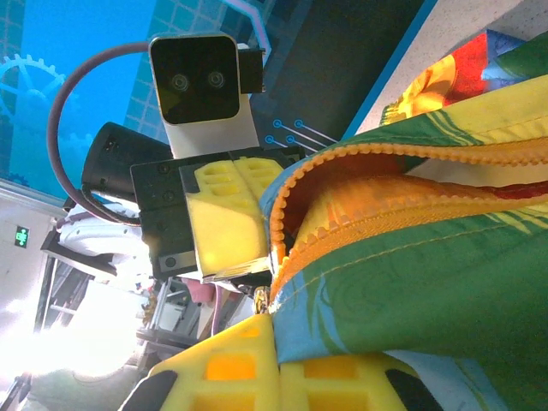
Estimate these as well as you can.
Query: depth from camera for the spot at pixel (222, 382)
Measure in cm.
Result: 6.0
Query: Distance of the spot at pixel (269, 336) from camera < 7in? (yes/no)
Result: Yes.
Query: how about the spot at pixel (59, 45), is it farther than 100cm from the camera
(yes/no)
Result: No.
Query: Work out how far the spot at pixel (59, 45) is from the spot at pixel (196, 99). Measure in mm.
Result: 553
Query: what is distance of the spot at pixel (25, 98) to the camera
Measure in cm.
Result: 59.3
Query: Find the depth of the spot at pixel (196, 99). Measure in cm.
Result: 16.9
